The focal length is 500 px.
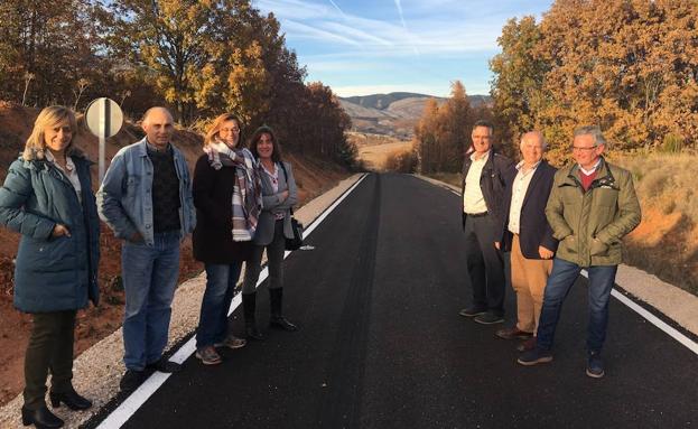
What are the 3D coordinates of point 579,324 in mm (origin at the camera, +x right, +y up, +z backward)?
(2507, -1193, -5430)

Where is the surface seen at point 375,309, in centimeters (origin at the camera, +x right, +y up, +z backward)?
(31, -111, -585)

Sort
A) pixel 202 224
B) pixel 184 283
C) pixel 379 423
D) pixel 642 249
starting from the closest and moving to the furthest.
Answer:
1. pixel 379 423
2. pixel 202 224
3. pixel 184 283
4. pixel 642 249

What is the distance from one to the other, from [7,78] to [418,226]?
1092cm

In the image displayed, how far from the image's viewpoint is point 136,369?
393cm

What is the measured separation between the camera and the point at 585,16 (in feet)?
83.3

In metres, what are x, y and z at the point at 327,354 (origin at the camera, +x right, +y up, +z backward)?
(-0.19, -1.28, -4.55)

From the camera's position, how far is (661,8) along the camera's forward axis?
75.8 ft

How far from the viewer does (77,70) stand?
1416 centimetres

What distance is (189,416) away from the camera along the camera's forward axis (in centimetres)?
347

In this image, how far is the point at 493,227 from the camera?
17.5 feet

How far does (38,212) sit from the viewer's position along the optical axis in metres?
3.21

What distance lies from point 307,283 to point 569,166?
3.80 metres

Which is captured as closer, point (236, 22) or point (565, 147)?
point (236, 22)

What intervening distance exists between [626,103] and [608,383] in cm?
2590

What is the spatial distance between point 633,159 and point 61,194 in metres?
19.3

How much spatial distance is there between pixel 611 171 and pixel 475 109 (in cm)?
6650

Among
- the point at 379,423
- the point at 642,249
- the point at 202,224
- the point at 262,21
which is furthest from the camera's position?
the point at 262,21

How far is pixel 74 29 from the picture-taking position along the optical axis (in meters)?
13.2

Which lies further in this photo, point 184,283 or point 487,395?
point 184,283

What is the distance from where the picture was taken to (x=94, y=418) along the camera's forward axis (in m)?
3.39

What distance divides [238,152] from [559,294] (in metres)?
3.08

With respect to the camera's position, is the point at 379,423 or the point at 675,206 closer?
the point at 379,423
